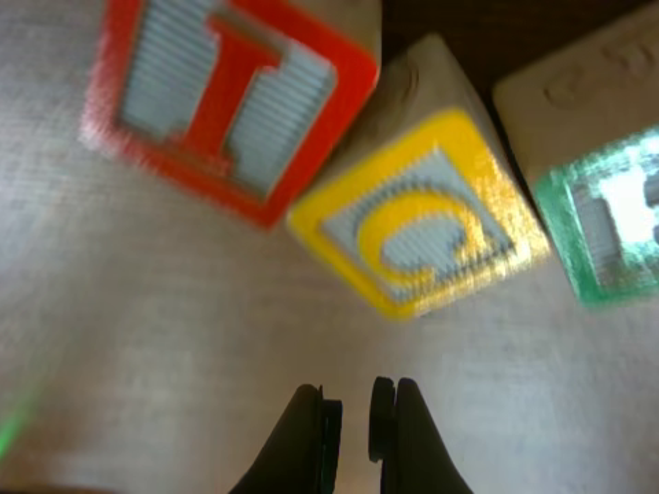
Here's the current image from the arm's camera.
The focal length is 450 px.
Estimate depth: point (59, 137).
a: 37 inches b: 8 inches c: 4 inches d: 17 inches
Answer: c: 4 inches
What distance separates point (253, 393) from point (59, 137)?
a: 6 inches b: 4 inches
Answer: b: 4 inches
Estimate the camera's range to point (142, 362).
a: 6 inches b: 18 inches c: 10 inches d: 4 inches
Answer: a: 6 inches
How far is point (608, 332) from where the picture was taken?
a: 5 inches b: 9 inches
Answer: a: 5 inches
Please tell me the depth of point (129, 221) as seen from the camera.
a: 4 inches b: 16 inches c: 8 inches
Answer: a: 4 inches
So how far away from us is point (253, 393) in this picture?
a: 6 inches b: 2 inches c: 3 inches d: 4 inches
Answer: a: 6 inches
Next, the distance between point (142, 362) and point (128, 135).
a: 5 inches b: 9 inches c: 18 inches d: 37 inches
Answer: a: 5 inches
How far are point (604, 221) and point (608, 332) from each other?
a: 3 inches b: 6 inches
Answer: a: 3 inches
